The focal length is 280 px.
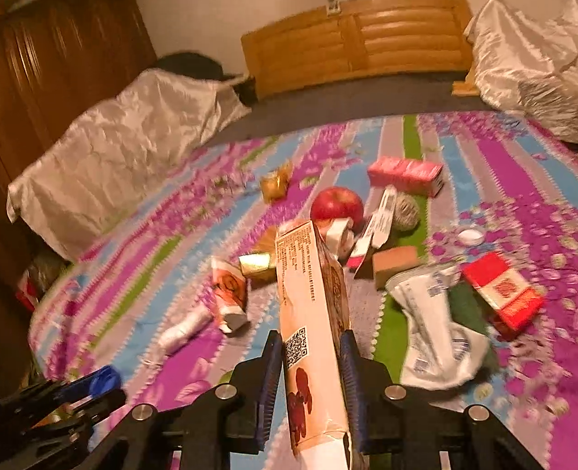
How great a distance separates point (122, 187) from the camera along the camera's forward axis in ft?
3.99

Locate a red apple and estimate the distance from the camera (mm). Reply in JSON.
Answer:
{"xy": [337, 205], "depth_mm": 376}

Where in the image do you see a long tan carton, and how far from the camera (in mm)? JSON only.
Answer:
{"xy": [311, 303], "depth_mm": 132}

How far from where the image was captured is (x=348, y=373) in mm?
88

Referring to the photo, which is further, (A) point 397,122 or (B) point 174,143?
(B) point 174,143

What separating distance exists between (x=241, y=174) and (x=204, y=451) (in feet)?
2.36

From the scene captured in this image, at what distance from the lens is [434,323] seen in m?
0.20

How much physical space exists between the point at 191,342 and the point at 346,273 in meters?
0.21

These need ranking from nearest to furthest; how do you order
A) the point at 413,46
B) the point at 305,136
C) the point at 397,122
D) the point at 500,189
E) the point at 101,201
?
the point at 500,189 → the point at 397,122 → the point at 305,136 → the point at 101,201 → the point at 413,46

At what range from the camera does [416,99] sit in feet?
2.97

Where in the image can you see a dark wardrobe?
(38, 70)

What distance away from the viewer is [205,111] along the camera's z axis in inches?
56.94

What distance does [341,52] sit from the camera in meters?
1.44

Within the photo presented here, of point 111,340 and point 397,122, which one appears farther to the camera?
point 397,122

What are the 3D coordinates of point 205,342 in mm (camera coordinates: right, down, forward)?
(-104, 128, 315)

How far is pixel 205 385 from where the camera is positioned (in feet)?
0.85

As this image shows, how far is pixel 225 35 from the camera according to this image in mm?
1636

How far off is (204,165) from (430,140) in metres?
0.74

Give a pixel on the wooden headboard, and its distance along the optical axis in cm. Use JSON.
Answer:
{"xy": [357, 39], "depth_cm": 135.0}

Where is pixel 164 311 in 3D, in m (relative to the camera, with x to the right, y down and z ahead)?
(-0.189, 0.109, 0.381)

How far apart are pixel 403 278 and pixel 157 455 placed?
0.26 metres
